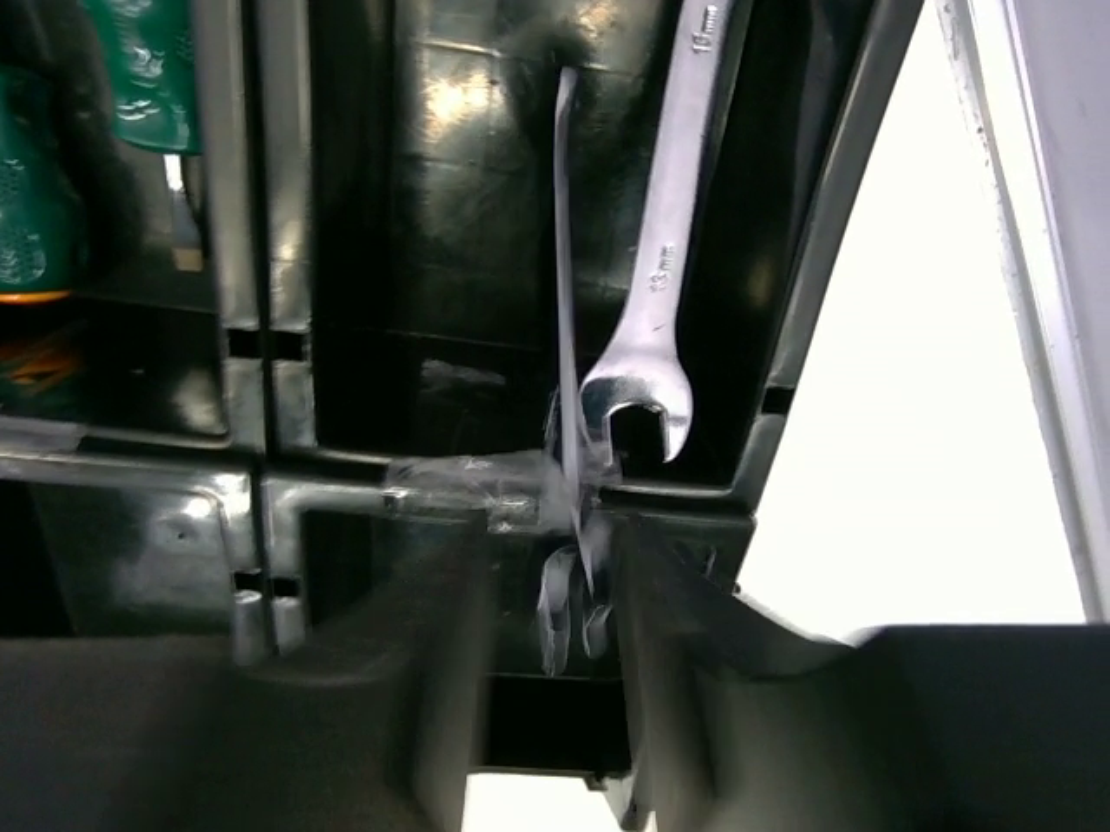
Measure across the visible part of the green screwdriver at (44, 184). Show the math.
Physical size ≈ 5.6 cm
Endpoints: (44, 80), (44, 292)
Apparent size = 292 - 80 = 212 px
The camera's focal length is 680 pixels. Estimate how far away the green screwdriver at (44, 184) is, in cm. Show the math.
Distance from the camera = focal length · physical size / apparent size = 680 · 5.6 / 212 = 18.0 cm
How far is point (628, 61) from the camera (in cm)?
19.3
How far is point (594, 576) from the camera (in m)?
0.158
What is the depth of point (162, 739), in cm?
3.6
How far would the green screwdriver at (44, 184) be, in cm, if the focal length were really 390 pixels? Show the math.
Distance from the camera = focal length · physical size / apparent size = 390 · 5.6 / 212 = 10.3 cm
